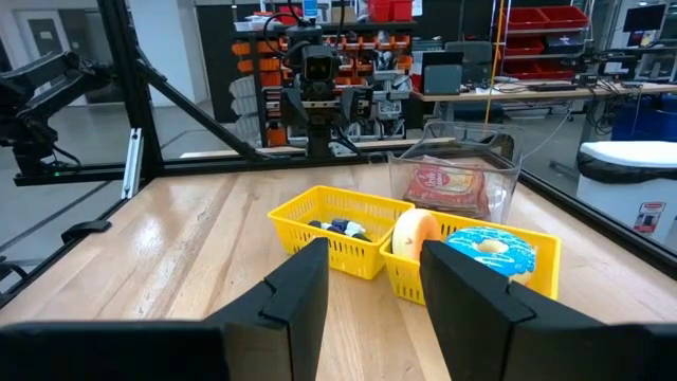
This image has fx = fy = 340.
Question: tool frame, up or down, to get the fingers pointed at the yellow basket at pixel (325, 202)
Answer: Down

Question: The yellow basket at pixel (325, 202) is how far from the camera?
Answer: 48.7cm

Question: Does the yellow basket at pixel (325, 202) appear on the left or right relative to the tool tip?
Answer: Left

